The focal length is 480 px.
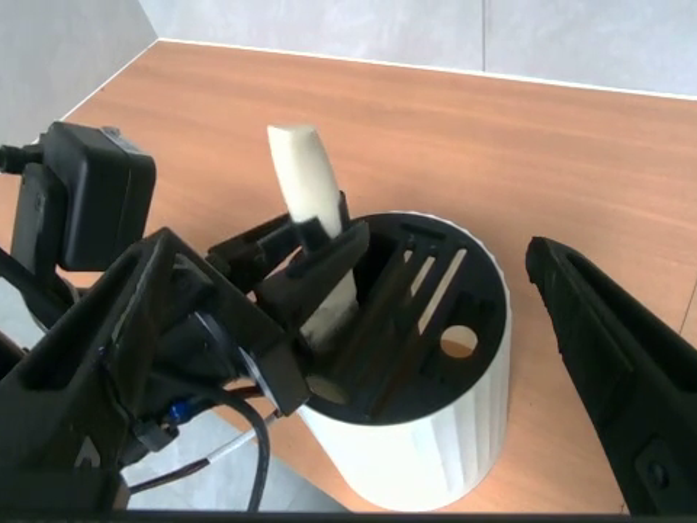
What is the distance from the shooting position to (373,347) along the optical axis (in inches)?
11.18

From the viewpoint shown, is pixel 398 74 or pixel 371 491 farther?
pixel 398 74

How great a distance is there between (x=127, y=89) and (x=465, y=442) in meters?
1.05

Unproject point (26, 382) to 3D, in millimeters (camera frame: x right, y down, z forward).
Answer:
(-55, 21, 78)

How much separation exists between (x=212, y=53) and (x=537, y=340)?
87.0cm

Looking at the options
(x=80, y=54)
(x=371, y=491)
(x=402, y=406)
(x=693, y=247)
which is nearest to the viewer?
(x=402, y=406)

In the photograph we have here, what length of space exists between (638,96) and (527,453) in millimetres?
466

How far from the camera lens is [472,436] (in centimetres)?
30.8

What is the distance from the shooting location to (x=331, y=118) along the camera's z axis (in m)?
0.77

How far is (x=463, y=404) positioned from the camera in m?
0.27

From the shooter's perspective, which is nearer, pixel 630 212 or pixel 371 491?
pixel 371 491

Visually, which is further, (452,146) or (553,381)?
(452,146)

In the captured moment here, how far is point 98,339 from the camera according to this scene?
9.0 cm

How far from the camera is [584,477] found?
38.5 centimetres

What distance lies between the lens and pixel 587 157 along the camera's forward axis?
0.60 m

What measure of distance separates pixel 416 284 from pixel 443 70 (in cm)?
54.1

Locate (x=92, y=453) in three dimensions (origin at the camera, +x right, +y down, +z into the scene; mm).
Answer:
(-44, 33, 79)

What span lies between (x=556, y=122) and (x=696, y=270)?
25.9 centimetres

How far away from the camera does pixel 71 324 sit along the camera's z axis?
0.294 ft

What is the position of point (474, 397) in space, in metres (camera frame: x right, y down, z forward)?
(0.070, 0.076, 0.270)

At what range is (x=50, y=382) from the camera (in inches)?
3.26

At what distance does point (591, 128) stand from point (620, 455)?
0.62m

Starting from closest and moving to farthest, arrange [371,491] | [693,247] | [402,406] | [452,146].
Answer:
[402,406]
[371,491]
[693,247]
[452,146]
